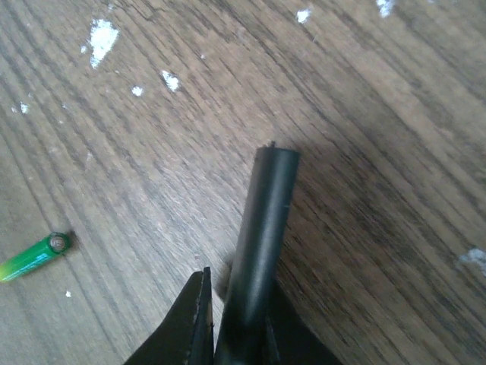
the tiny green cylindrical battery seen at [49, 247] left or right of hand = Left.
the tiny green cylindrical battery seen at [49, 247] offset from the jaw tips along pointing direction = 3.0 centimeters.
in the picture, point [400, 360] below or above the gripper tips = Below.
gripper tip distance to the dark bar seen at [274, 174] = 4.4 centimeters.
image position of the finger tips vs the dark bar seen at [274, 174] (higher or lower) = Lower.
